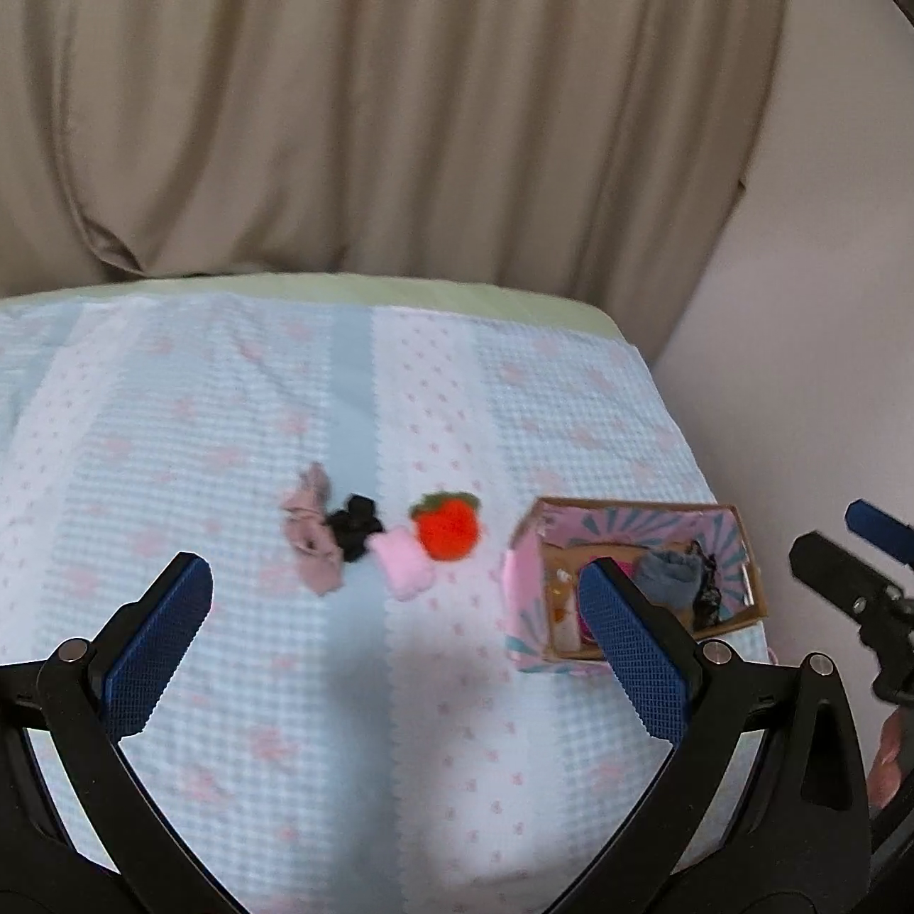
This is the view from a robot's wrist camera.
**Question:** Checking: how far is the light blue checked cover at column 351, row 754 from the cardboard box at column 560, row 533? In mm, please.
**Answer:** The estimated distance from the cardboard box at column 560, row 533 to the light blue checked cover at column 351, row 754 is 337mm.

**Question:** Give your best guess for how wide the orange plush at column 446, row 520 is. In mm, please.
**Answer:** The real width of the orange plush at column 446, row 520 is roughly 71mm.

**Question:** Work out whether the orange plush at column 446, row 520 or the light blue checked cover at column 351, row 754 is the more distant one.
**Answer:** Looking at the orange plush at column 446, row 520 and the light blue checked cover at column 351, row 754, the one further back is the orange plush.

